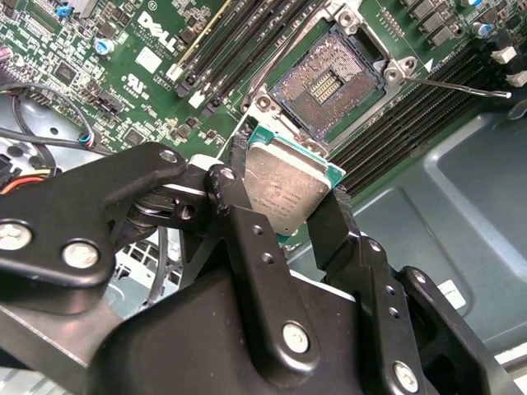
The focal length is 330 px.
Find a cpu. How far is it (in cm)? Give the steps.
Pixel: (288, 184)
Edges: (246, 150), (314, 208)
Apparent size = √((314 − 246)² + (208 − 150)²) = 89 px
Real size ≈ 4.1 cm
Depth = focal length × real size / apparent size = 330 × 4.1 / 89 = 15.2 cm
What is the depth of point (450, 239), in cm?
18.5
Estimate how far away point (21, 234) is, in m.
0.059
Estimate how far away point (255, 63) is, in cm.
20.7
